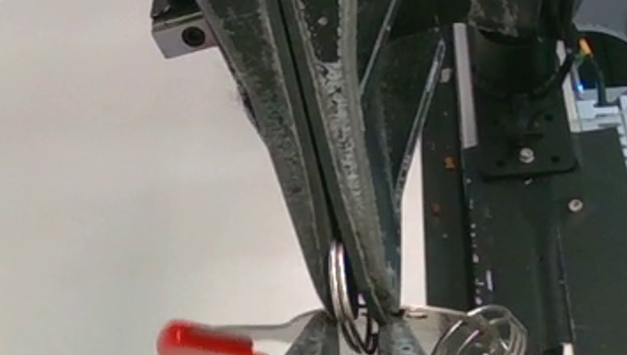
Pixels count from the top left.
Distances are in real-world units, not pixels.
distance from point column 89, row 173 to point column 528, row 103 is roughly 36.4 centimeters
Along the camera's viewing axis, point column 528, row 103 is 58.3 centimeters out.
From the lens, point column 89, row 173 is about 65.0 centimeters away.
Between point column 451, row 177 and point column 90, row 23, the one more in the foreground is point column 451, row 177.
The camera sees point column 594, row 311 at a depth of 48.2 centimeters.
